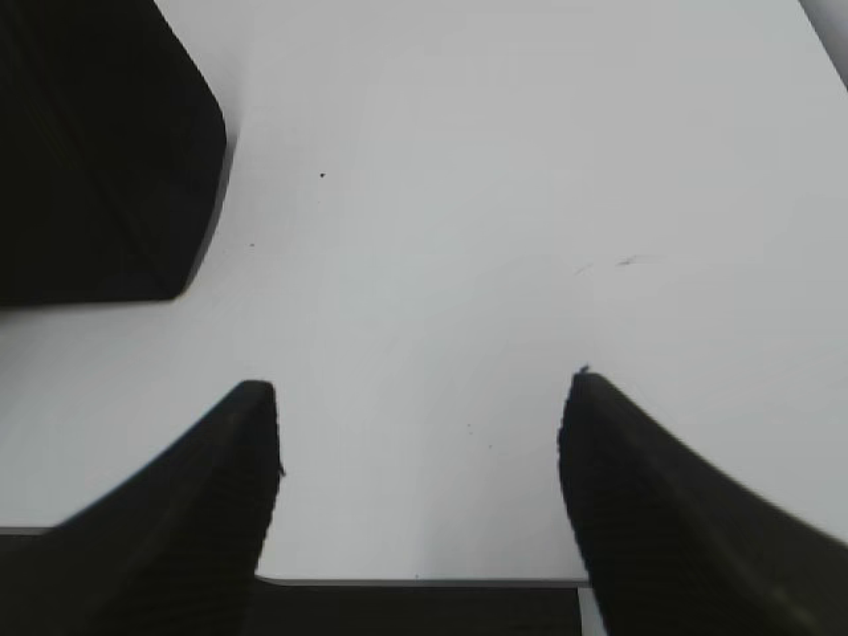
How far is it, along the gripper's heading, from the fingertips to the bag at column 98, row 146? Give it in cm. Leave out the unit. 24.1
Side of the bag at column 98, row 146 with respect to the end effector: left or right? left
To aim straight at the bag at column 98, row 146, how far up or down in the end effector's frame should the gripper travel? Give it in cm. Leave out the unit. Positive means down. -0.3
